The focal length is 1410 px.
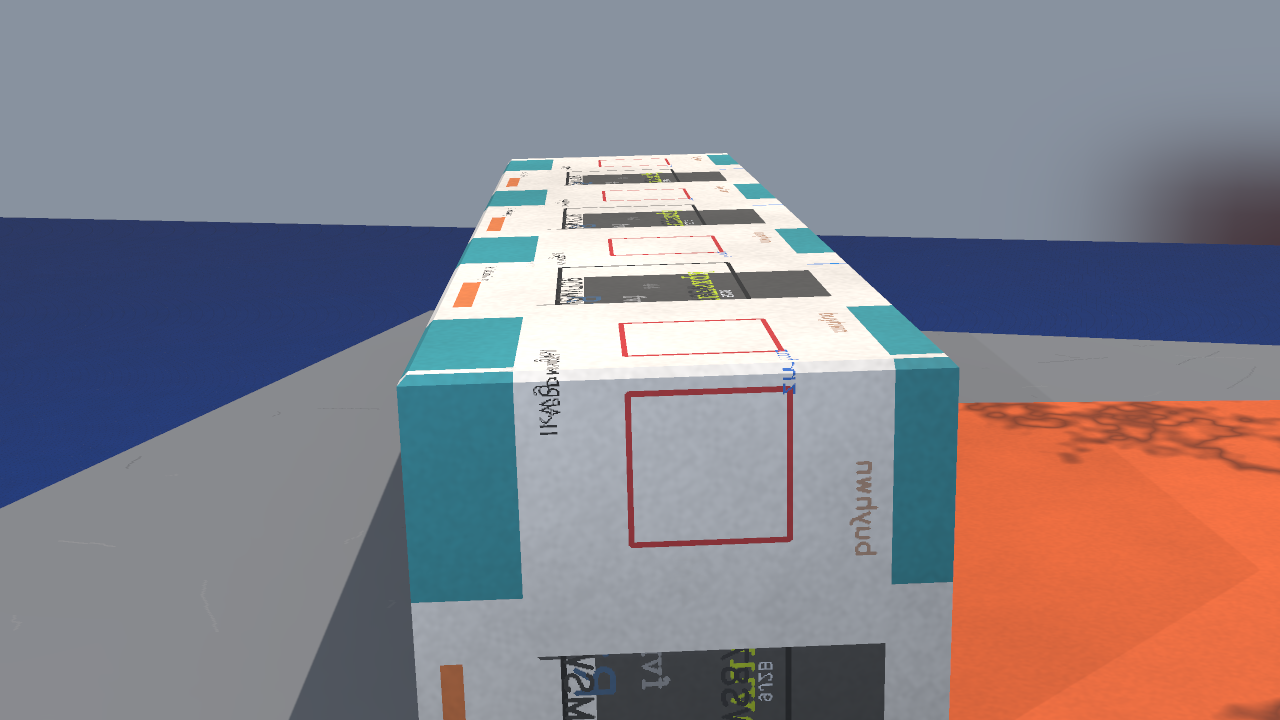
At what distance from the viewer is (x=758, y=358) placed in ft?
0.402

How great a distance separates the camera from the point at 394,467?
8.74 inches

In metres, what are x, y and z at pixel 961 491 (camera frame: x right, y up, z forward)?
(0.046, -0.019, 0.202)

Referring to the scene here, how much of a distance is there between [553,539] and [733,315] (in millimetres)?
31

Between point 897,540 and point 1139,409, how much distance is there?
5.22 inches

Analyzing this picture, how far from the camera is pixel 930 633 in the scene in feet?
0.416

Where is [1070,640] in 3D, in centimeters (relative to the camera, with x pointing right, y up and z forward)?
(4.7, -3.1, 15.4)

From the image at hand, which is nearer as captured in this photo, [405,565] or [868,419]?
[868,419]

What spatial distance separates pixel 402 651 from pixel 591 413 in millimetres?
51

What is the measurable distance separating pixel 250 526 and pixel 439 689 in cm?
8.0

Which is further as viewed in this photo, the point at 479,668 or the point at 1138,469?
the point at 1138,469

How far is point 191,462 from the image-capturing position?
0.227 metres

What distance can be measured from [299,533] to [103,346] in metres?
3.228

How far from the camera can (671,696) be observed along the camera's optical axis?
127mm

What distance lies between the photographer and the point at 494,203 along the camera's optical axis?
0.231 meters

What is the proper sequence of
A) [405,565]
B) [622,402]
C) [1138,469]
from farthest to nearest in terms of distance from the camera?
[1138,469]
[405,565]
[622,402]

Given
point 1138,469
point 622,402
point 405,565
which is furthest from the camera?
point 1138,469

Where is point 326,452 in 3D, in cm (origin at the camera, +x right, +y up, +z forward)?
(-5.1, -1.5, 23.1)

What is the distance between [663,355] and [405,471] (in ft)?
0.081

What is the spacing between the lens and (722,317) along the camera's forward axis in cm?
14.0

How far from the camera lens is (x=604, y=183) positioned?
25.5 cm

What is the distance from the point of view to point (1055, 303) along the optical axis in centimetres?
340.9
